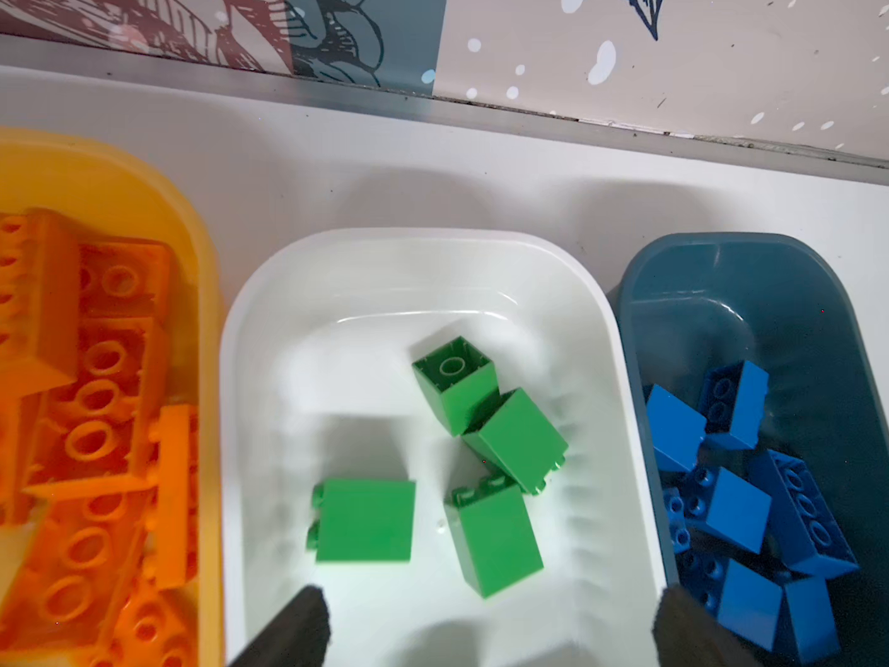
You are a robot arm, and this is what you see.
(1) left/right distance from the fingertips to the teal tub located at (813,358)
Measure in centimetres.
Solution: 20.8 to the right
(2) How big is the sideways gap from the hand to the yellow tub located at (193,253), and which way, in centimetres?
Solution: 10.5 to the left
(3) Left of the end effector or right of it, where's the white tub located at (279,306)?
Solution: left
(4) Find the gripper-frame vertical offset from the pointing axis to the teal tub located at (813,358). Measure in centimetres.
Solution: 3.2 down
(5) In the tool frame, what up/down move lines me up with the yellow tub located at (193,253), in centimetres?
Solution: 5.1 up
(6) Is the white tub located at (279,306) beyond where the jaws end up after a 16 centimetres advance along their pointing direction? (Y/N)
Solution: N
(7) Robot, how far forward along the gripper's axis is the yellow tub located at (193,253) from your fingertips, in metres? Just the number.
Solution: 0.094
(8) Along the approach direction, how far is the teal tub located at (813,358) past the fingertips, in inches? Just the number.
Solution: 7.0
